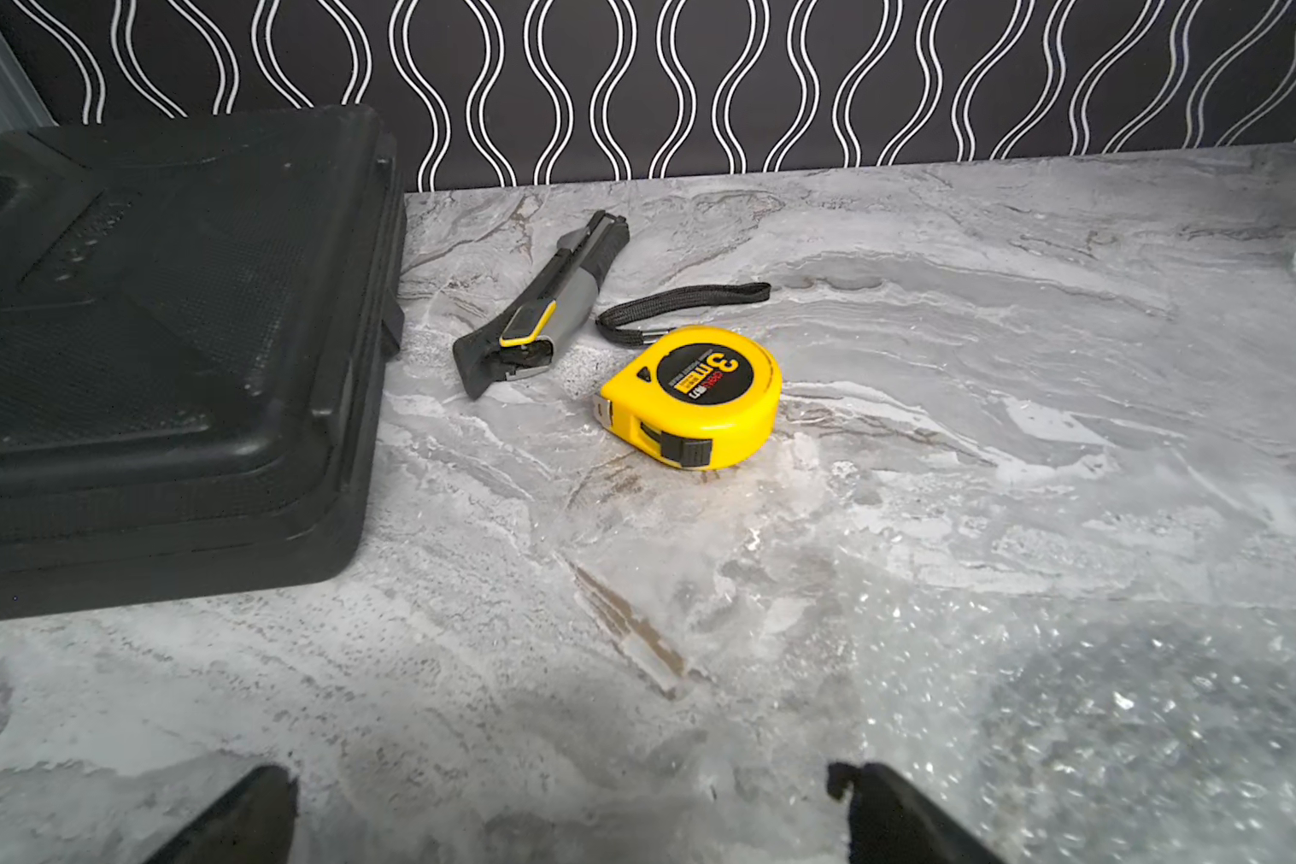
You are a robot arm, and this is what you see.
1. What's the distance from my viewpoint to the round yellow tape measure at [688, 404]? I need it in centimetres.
Maybe 20.5 cm.
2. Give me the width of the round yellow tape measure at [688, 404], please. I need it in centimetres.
Maybe 5.7 cm.
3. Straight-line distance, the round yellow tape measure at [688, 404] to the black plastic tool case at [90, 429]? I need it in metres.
Around 0.179 m, point to point.
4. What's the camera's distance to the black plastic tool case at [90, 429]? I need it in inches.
About 6.1 in from the camera.
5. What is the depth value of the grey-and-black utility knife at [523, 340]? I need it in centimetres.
It's 23.9 cm away.
